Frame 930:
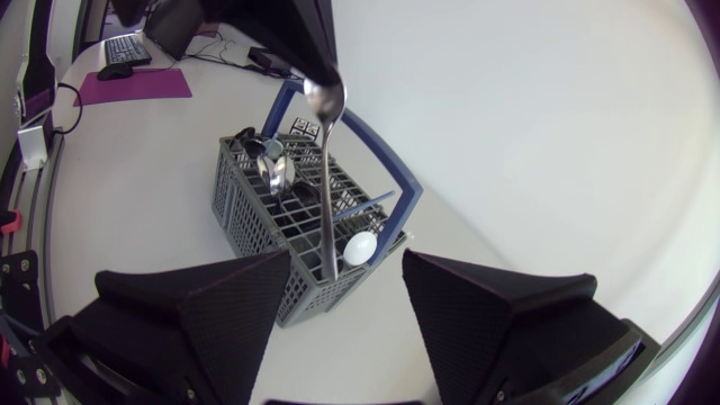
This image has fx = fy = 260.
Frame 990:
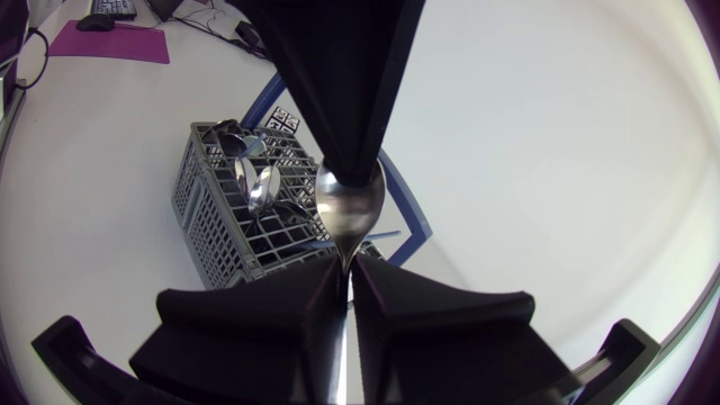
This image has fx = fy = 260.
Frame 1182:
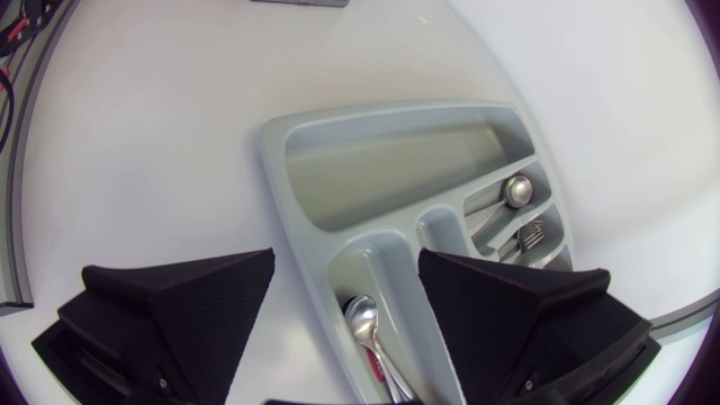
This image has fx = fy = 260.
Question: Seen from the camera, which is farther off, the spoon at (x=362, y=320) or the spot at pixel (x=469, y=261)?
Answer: spoon at (x=362, y=320)

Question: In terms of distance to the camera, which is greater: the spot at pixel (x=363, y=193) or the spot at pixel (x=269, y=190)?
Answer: spot at pixel (x=363, y=193)

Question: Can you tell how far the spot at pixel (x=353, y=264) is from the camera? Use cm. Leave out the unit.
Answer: 17.9

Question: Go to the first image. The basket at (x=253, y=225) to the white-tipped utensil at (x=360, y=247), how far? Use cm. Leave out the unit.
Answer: 11.7

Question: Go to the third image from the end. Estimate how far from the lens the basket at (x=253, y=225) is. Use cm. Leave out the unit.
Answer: 25.4

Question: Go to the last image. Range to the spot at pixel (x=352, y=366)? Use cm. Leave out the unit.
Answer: 12.7

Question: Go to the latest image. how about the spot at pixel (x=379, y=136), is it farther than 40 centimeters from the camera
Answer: No

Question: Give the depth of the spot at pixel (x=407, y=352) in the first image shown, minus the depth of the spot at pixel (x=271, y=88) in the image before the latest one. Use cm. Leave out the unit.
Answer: 5.9

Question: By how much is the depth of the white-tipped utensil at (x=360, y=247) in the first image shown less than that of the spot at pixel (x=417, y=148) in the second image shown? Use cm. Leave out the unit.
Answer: 51.1

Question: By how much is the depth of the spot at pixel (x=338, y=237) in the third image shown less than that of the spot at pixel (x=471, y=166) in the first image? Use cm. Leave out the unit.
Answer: 53.1

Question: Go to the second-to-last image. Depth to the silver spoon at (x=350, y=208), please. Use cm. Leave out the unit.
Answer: 9.6

